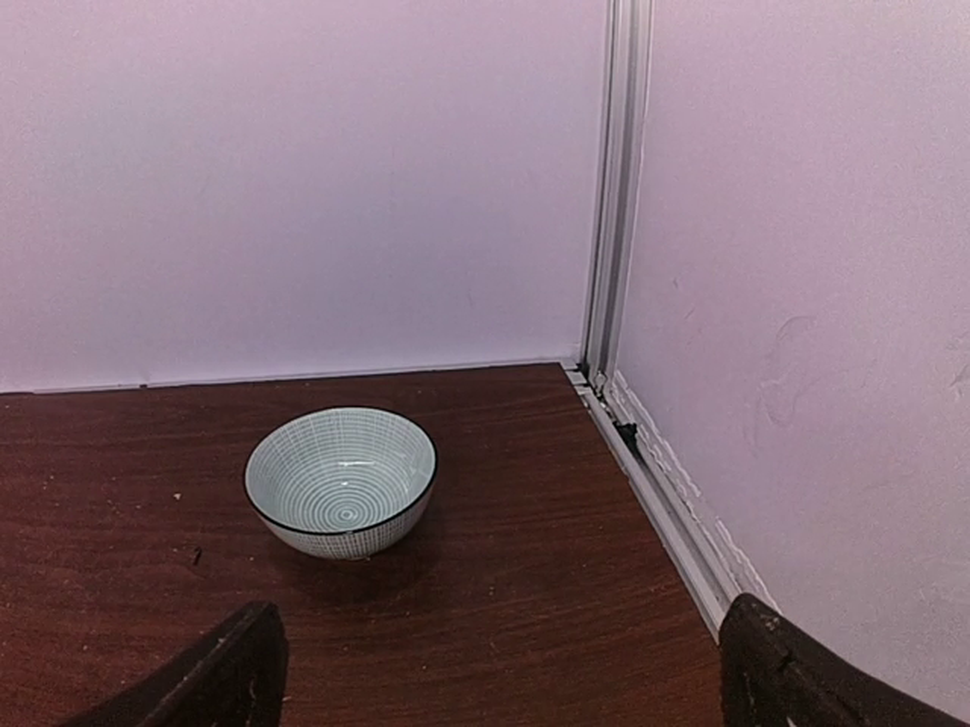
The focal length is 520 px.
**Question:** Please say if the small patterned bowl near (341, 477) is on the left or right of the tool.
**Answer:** left

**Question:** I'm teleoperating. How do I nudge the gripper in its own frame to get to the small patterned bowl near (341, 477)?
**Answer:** left 9.7 cm, down 10.4 cm, forward 19.0 cm

